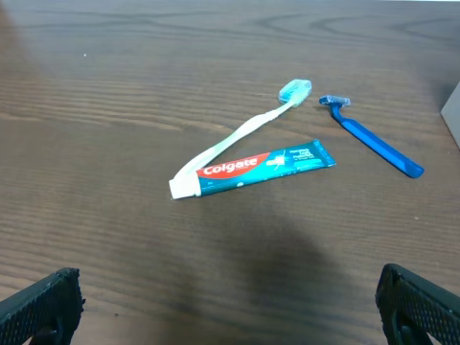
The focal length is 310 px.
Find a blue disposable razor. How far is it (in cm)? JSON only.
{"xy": [336, 102], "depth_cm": 32.4}
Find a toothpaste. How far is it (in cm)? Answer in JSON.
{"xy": [300, 158], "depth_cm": 27.5}
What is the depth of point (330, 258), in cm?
22.7
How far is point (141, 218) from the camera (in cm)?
25.5
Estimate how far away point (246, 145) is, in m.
0.30
